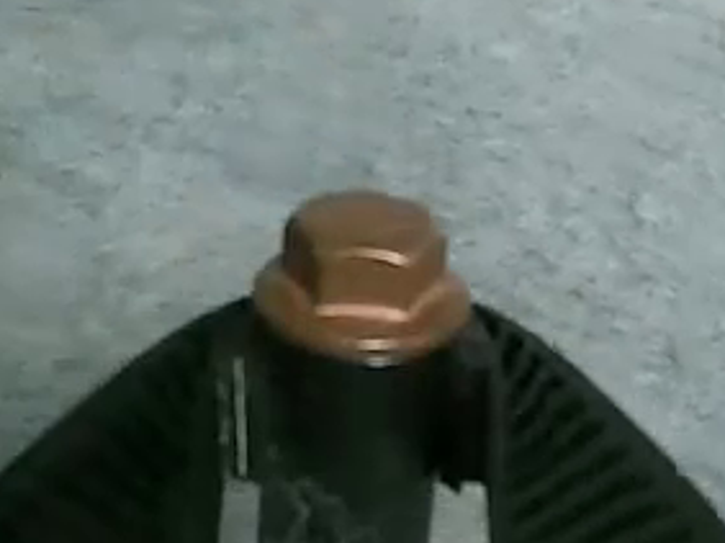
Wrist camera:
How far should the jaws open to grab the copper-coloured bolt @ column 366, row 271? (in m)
0.020 metres
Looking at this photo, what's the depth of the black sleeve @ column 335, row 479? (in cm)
11.4 centimetres
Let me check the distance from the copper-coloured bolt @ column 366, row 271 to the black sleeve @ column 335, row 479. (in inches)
0.8 inches
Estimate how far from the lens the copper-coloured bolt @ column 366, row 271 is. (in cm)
11.1 centimetres
